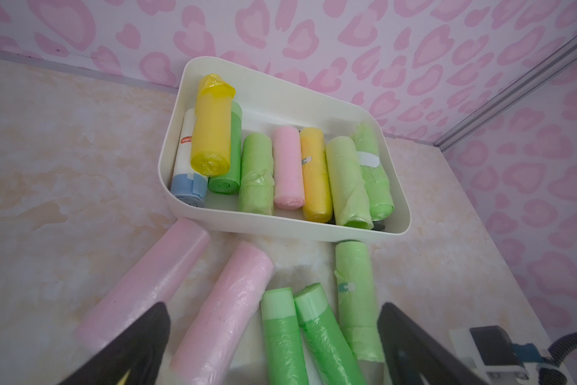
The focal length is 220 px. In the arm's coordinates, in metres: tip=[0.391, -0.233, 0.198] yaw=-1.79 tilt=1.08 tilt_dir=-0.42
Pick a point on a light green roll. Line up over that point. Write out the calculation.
Light green roll: at (358, 303)
Going straight down, the gripper lands at: (220, 328)
Offset right in the image: about 0.169 m
Offset up in the image: about 0.026 m
Image right, in the arm's axes = (cos(yaw), sin(yaw)) = (cos(-1.79), sin(-1.79)) = (-0.217, -0.976)
Image up, in the arm's axes = (-sin(yaw), cos(yaw)) = (0.976, -0.217)
Move = offset right * image right + offset up * image up = 0.169 * (-0.217, -0.976) + 0.026 * (0.976, -0.217) = (-0.011, -0.171) m
New position = tip + move = (0.391, -0.233) + (-0.011, -0.171) = (0.380, -0.404) m
Distance to move = sqrt((-0.011)^2 + (-0.171)^2) = 0.171 m
Lined up before moving (within 0.02 m)? 0.171 >= 0.02, so no
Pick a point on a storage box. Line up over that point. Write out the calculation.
Storage box: at (277, 103)
Going straight down, the gripper lands at: (220, 328)
Offset right in the image: about 0.060 m
Offset up in the image: about 0.343 m
Image right, in the arm's axes = (cos(yaw), sin(yaw)) = (cos(-1.79), sin(-1.79)) = (-0.217, -0.976)
Image up, in the arm's axes = (-sin(yaw), cos(yaw)) = (0.976, -0.217)
Move = offset right * image right + offset up * image up = 0.060 * (-0.217, -0.976) + 0.343 * (0.976, -0.217) = (0.322, -0.133) m
New position = tip + move = (0.391, -0.233) + (0.322, -0.133) = (0.713, -0.366) m
Distance to move = sqrt(0.322^2 + (-0.133)^2) = 0.348 m
Lined up before moving (within 0.02 m)? 0.348 >= 0.02, so no
